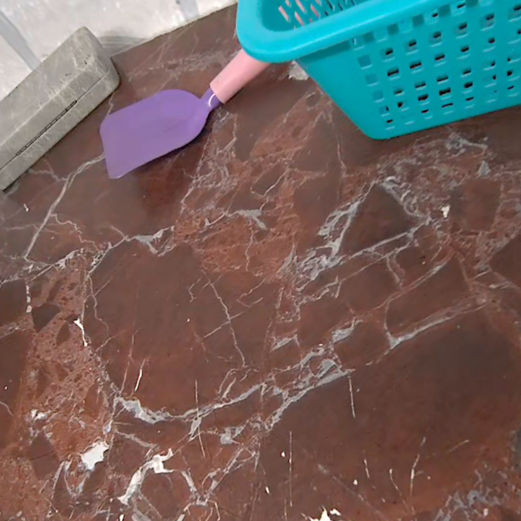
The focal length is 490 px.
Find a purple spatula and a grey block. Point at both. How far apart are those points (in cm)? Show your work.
Purple spatula: at (156, 125), depth ≈ 38.4 cm
Grey block: at (74, 80), depth ≈ 44.0 cm
Gap in the image plane ≈ 10.5 cm
Depth gap = 44.0 − 38.4 = 5.6 cm
Total distance = √(gap in the image plane² + depth gap²) = √(10.5² + 5.6²) = 11.9 cm
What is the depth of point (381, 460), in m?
0.233
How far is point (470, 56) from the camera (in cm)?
22.7
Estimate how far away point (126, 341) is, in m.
0.336
